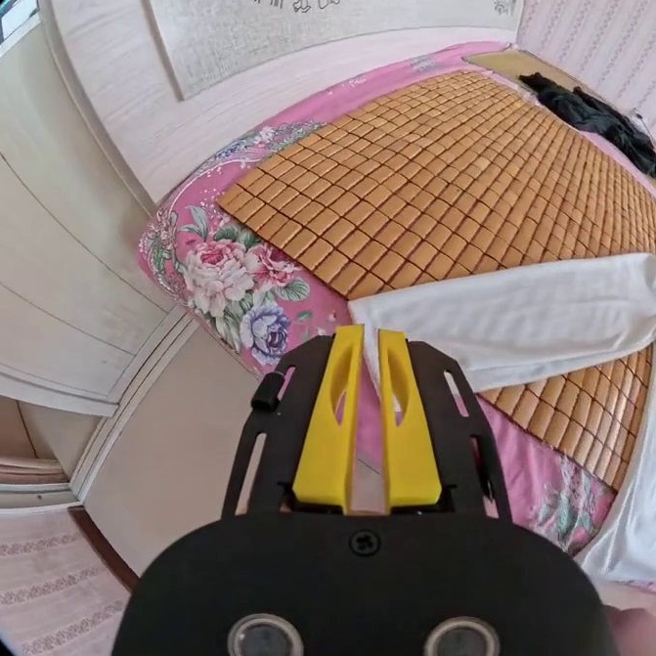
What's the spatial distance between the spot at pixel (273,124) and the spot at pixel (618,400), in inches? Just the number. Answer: 31.7
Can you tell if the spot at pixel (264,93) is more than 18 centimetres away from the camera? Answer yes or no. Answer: Yes
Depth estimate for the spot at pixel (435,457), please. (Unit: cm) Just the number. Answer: 6.6
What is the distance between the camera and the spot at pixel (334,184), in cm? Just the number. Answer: 40.5
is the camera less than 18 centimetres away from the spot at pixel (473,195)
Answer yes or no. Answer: No
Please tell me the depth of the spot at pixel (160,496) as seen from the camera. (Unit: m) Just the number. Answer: 0.851
